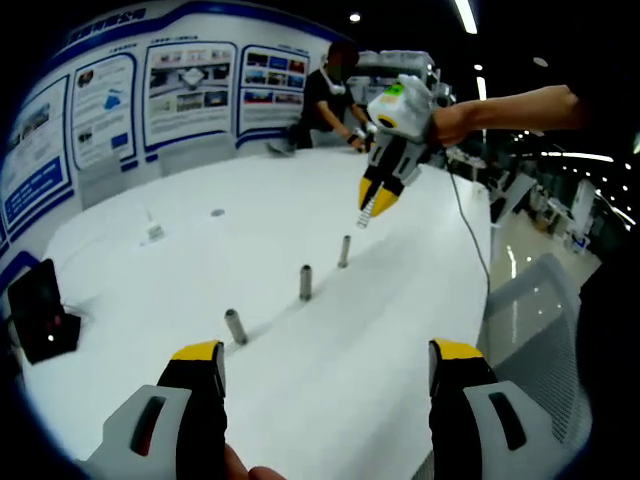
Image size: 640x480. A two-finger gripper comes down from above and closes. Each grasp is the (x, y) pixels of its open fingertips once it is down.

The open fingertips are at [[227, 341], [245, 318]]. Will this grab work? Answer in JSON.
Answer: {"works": true}

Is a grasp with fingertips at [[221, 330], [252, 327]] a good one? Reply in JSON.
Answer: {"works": true}

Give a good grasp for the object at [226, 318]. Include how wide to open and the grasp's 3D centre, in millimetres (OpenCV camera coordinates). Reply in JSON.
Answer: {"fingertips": [[213, 328], [261, 329]], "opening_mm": 58, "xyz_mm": [-97, 94, 211]}

